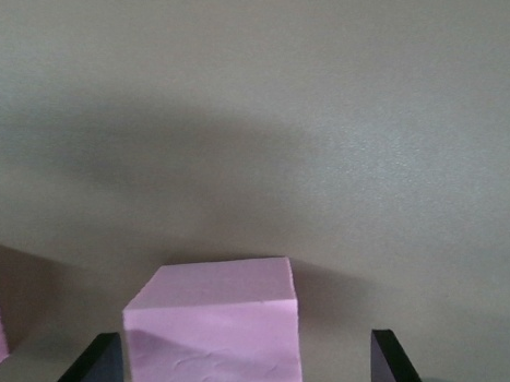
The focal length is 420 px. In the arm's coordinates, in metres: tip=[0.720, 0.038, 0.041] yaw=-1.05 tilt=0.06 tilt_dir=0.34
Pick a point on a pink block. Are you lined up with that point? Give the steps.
Pink block: at (216, 359)
Spot straight below the gripper: (246, 338)
Gap right in the image ≈ -0.010 m
Gap up in the image ≈ 0.001 m
Image right, in the arm's axes = (cos(yaw), sin(yaw)) = (cos(-1.05), sin(-1.05)) = (0.498, -0.867)
Image up, in the arm's axes = (-sin(yaw), cos(yaw)) = (0.867, 0.498)
Move = gap right · image right + gap up · image up = -0.010 · (0.498, -0.867) + 0.001 · (0.867, 0.498) = (-0.004, 0.009) m
Target = tip + move = (0.720, 0.038) + (-0.004, 0.009) = (0.716, 0.047) m
Length of the move = √((-0.004)² + 0.009²) = 0.010 m
Lined up (within 0.02 m)? 0.010 < 0.02, so yes
